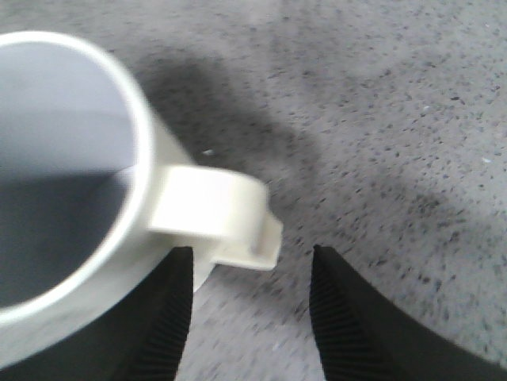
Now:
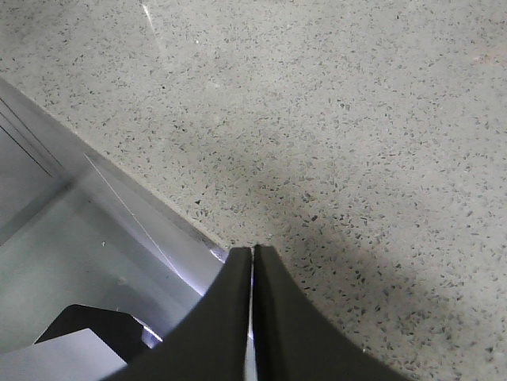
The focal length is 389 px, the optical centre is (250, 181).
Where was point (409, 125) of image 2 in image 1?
out of view
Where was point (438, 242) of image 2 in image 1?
out of view
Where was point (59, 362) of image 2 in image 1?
out of view
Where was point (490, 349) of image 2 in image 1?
out of view
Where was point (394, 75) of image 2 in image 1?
out of view
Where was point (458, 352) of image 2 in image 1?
out of view
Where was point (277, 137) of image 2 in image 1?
out of view
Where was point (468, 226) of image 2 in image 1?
out of view
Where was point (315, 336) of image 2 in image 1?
on the gripper
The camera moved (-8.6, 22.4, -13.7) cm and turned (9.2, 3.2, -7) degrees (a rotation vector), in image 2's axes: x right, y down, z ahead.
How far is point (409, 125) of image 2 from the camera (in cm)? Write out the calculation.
In image 1: out of view, so can't triangulate
Depth ≈ 24.1 cm
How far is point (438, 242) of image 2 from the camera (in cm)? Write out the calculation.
In image 1: out of view, so can't triangulate
Depth ≈ 20.4 cm
